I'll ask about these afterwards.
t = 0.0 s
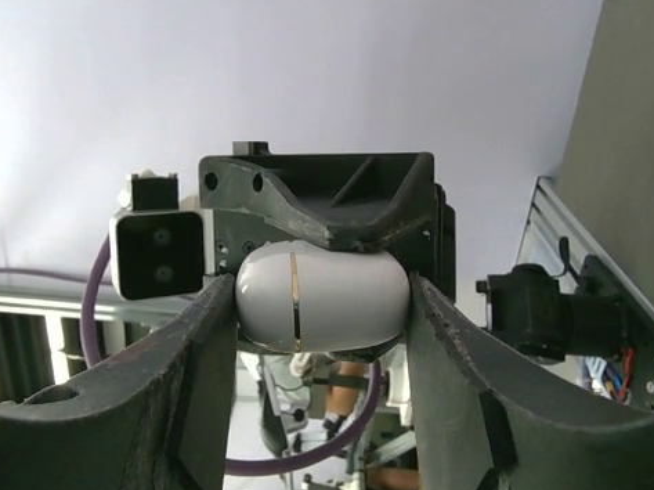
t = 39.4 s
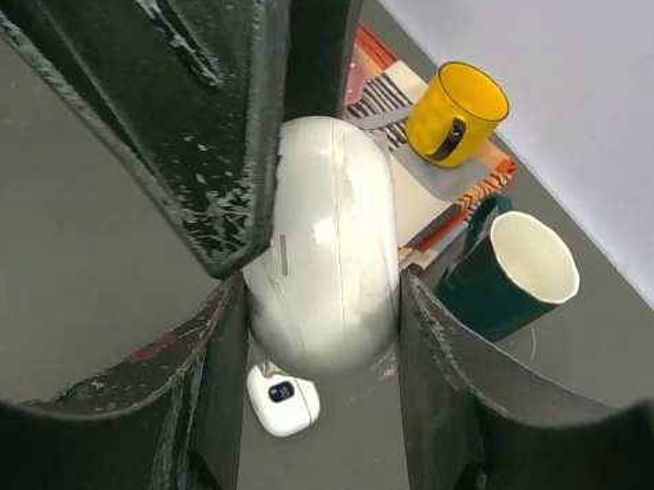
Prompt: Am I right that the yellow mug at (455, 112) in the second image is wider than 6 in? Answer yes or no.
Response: No

